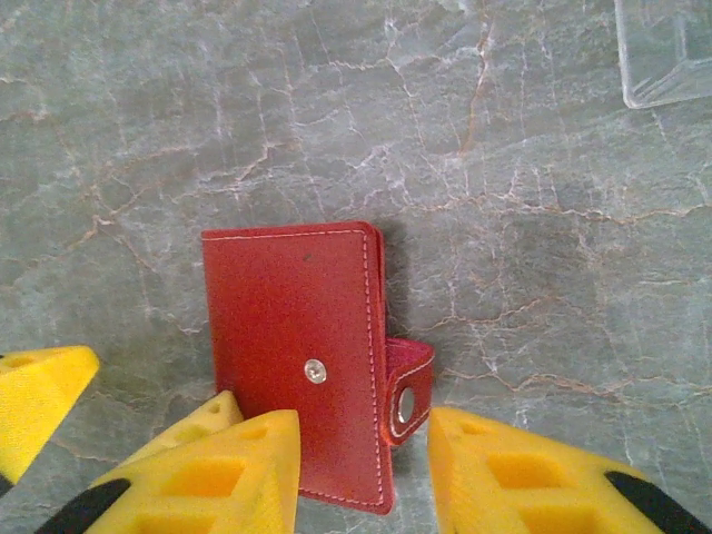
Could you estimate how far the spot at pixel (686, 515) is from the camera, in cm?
approximately 5.3 cm
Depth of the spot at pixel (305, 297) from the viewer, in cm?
approximately 15.0 cm
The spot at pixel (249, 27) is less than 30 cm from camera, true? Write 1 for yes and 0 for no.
1
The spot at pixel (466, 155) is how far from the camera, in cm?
approximately 14.4 cm
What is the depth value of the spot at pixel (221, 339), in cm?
approximately 17.0 cm
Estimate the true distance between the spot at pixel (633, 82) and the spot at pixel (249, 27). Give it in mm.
approximately 138 mm
